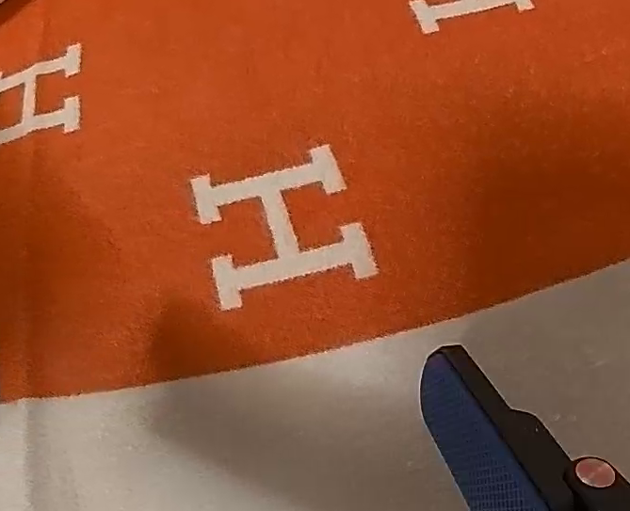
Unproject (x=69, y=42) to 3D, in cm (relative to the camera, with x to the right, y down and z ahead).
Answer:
(-10.0, -8.8, 21.2)

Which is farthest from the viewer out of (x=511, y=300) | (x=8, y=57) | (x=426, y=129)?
(x=8, y=57)

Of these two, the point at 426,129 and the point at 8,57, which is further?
the point at 8,57

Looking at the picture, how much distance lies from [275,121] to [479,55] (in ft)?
0.245

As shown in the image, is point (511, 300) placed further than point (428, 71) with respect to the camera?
No

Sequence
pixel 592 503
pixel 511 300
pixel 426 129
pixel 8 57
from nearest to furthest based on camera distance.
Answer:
pixel 592 503 → pixel 511 300 → pixel 426 129 → pixel 8 57

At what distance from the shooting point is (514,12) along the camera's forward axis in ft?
0.624

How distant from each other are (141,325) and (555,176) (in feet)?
0.436

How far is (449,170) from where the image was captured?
0.172 meters

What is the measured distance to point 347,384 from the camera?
0.503 ft

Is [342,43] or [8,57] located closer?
[342,43]

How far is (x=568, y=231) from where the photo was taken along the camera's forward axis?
161 mm

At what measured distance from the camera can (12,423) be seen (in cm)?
15.7

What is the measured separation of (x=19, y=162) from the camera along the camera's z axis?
19.3cm

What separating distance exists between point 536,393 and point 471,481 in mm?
57

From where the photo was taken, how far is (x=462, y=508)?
13.8 cm

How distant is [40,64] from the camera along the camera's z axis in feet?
0.688

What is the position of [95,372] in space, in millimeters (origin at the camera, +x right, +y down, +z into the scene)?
(-64, 36, 161)

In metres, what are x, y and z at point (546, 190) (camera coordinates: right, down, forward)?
(0.071, -0.018, 0.166)

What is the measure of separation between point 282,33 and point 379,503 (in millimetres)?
158

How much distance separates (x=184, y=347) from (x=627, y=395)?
12.8cm

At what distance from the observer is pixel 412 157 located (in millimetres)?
175
